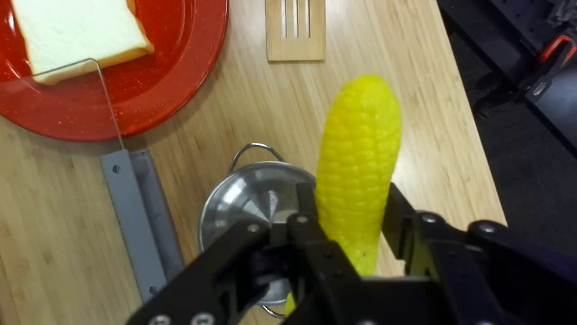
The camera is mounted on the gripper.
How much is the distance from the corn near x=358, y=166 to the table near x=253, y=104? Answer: About 20.5 cm.
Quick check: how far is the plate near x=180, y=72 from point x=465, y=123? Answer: About 28.4 cm.
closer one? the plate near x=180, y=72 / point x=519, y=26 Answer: The plate near x=180, y=72.
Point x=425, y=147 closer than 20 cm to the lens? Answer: No.
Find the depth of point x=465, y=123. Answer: About 33.4 cm.
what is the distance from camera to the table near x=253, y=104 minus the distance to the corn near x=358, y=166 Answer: About 18.5 cm.
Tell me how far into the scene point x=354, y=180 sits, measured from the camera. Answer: About 14.2 cm.
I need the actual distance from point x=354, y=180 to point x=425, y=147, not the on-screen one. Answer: About 22.0 cm.
